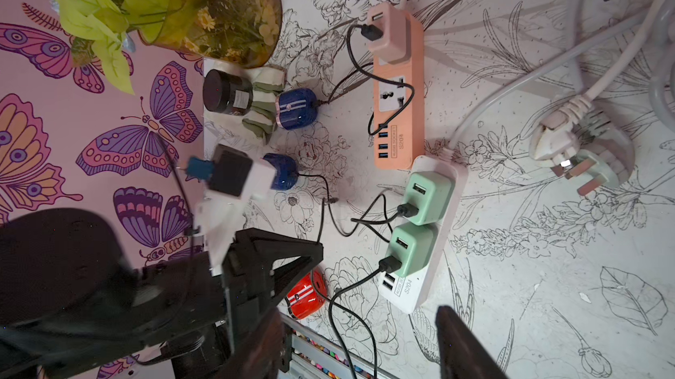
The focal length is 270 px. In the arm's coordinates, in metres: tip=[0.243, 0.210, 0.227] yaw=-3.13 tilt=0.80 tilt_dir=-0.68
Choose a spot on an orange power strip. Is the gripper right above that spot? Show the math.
Orange power strip: at (398, 142)
Going straight down, the gripper lands at: (499, 227)
Gap right in the picture ≈ -0.093 m
Gap up in the picture ≈ 0.080 m
Picture right, in the arm's axes = (cos(yaw), sin(yaw)) = (cos(-3.13), sin(-3.13)) = (-1.000, -0.012)
Picture up, in the arm's axes = (-sin(yaw), cos(yaw)) = (0.012, -1.000)
Move = gap right × picture right + gap up × picture up = -0.093 × (-1.000, -0.012) + 0.080 × (0.012, -1.000) = (0.094, -0.079) m
Goal = tip + move = (0.243, 0.210) + (0.094, -0.079) = (0.337, 0.131) m
Distance to move = √(0.094² + (-0.079)²) = 0.123 m
Lined up (within 0.02 m)? 0.123 ≥ 0.02, so no
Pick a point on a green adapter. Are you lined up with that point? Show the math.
Green adapter: at (409, 248)
Going straight down, the gripper lands at: (499, 227)
Gap right in the picture ≈ -0.056 m
Gap up in the picture ≈ -0.012 m
Picture right, in the arm's axes = (cos(yaw), sin(yaw)) = (cos(-3.13), sin(-3.13)) = (-1.000, -0.012)
Picture up, in the arm's axes = (-sin(yaw), cos(yaw)) = (0.012, -1.000)
Move = gap right × picture right + gap up × picture up = -0.056 × (-1.000, -0.012) + (-0.012) × (0.012, -1.000) = (0.056, 0.013) m
Goal = tip + move = (0.243, 0.210) + (0.056, 0.013) = (0.299, 0.223) m
Distance to move = √(0.056² + 0.013²) = 0.057 m
Lined up (within 0.02 m)? 0.057 ≥ 0.02, so no
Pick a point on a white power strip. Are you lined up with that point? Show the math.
White power strip: at (409, 291)
Going straight down, the gripper lands at: (499, 227)
Gap right in the picture ≈ -0.081 m
Gap up in the picture ≈ -0.070 m
Picture right, in the arm's axes = (cos(yaw), sin(yaw)) = (cos(-3.13), sin(-3.13)) = (-1.000, -0.012)
Picture up, in the arm's axes = (-sin(yaw), cos(yaw)) = (0.012, -1.000)
Move = gap right × picture right + gap up × picture up = -0.081 × (-1.000, -0.012) + (-0.070) × (0.012, -1.000) = (0.080, 0.071) m
Goal = tip + move = (0.243, 0.210) + (0.080, 0.071) = (0.323, 0.281) m
Distance to move = √(0.080² + 0.071²) = 0.107 m
Lined up (within 0.02 m)? 0.107 ≥ 0.02, so no
